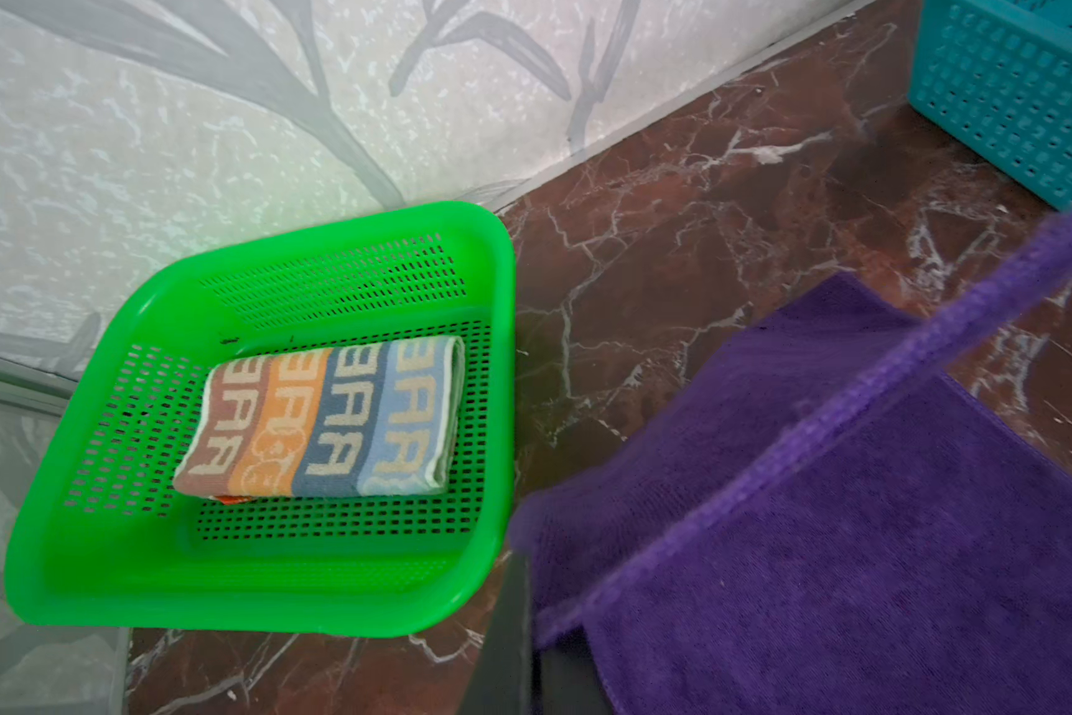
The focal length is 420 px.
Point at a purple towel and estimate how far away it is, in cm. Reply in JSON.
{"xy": [843, 552], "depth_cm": 25.4}
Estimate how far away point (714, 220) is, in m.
0.370
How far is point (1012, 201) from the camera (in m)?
0.311
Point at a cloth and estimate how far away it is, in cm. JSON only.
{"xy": [320, 423], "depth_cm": 35.9}
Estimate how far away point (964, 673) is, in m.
0.220
